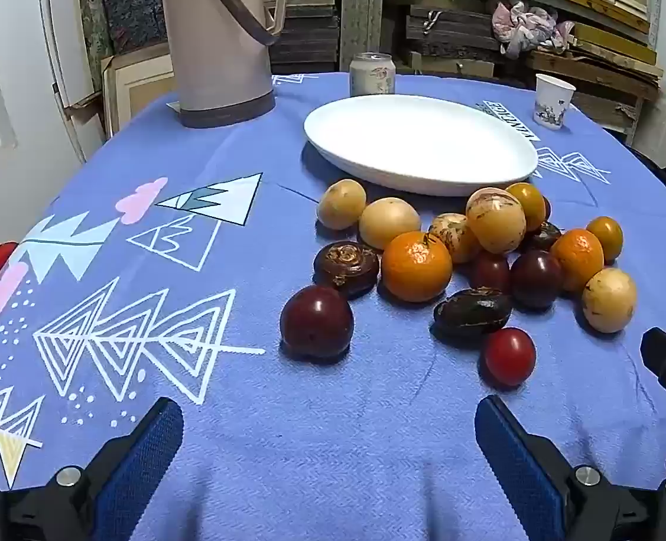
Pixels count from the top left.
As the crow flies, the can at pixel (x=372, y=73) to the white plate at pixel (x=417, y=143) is 13.2 cm.
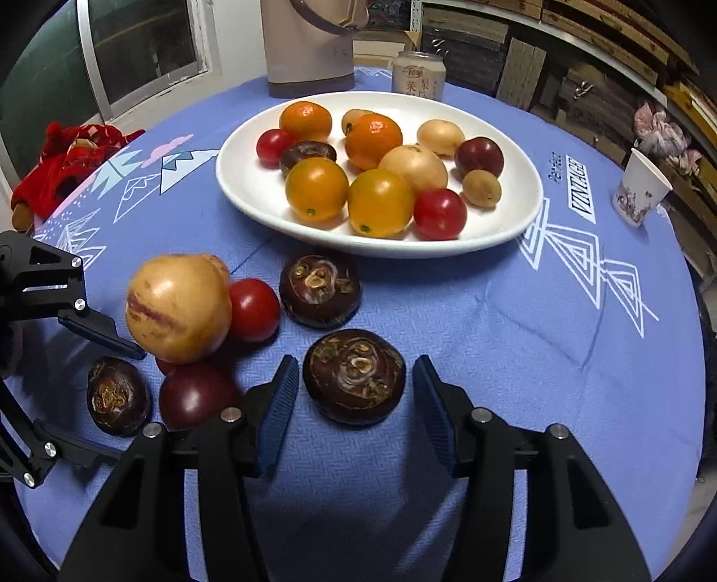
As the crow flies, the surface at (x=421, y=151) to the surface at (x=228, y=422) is 16.9 cm.
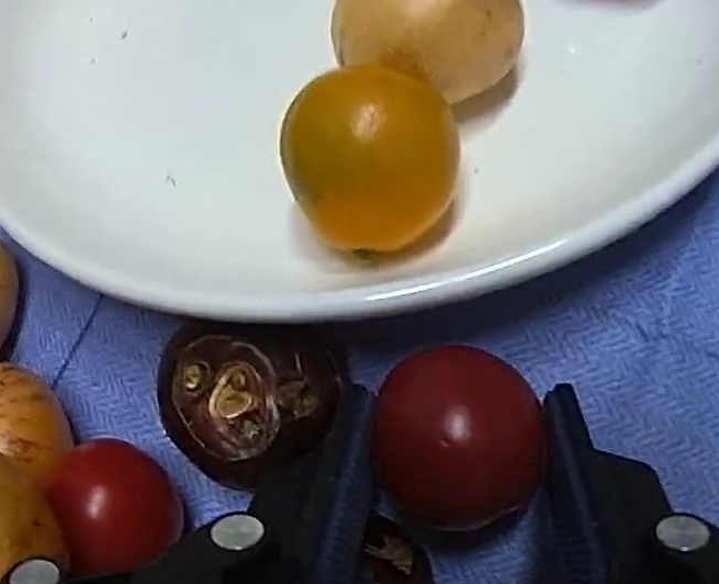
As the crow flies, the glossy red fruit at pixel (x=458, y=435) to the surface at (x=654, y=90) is 10.7 cm.
